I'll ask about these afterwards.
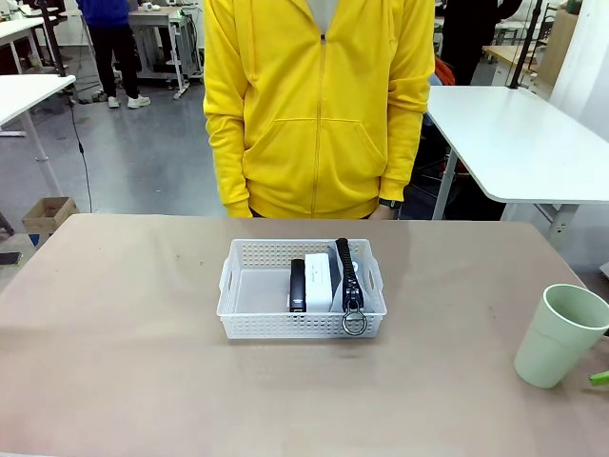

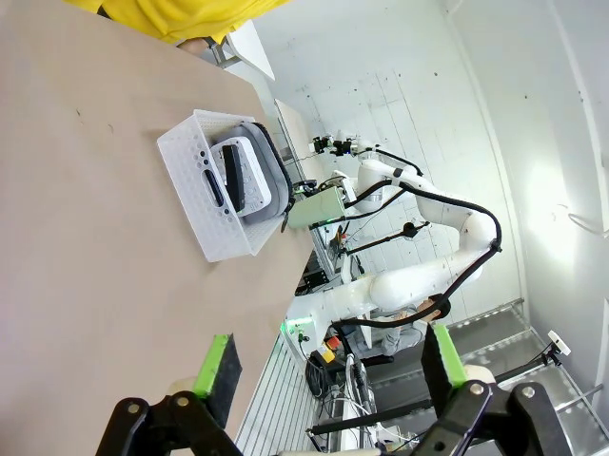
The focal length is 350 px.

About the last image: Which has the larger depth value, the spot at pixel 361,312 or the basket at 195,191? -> the spot at pixel 361,312
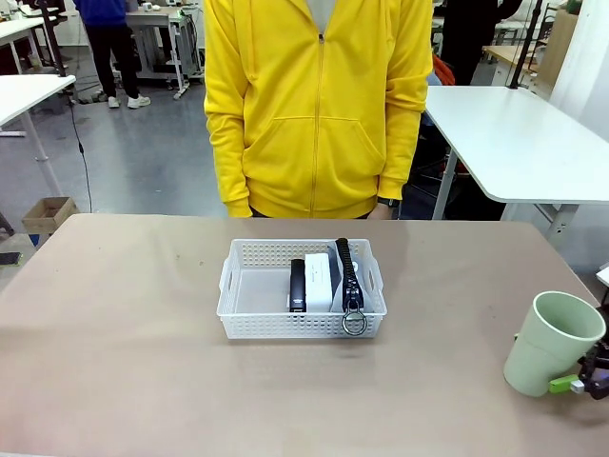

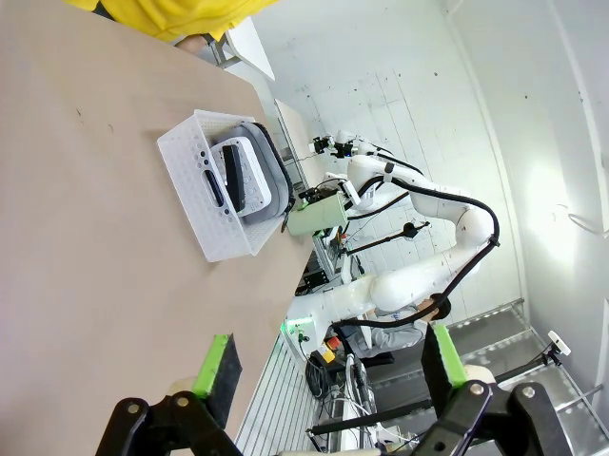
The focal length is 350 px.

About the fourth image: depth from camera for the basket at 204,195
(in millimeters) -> 445 millimetres
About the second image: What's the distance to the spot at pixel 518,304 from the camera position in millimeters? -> 3707 millimetres
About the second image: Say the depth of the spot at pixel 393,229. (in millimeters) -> 3519 millimetres
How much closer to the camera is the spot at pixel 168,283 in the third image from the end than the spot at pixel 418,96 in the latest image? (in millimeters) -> 2807 millimetres
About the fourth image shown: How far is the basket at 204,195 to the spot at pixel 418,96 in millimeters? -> 3311 millimetres
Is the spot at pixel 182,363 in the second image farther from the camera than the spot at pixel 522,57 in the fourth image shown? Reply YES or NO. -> NO
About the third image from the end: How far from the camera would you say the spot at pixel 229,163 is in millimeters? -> 551 millimetres
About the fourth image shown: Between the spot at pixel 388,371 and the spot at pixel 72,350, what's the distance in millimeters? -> 4012 millimetres
